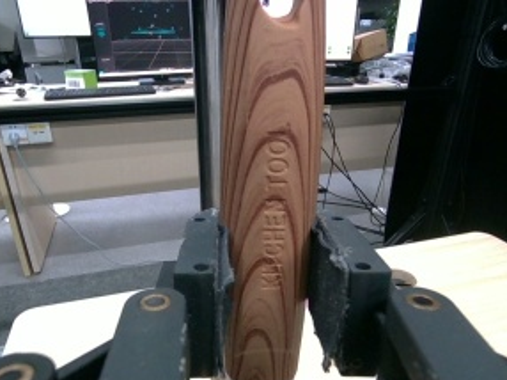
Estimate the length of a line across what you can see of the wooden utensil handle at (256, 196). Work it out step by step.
Physical size ≈ 2.2 cm
Edge pixels: (221, 195), (314, 198)
Size in pixels = √((314 - 221)² + (198 - 195)²) = 93 px
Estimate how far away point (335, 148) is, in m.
1.836
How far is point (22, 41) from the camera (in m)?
3.300
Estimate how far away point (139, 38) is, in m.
1.666
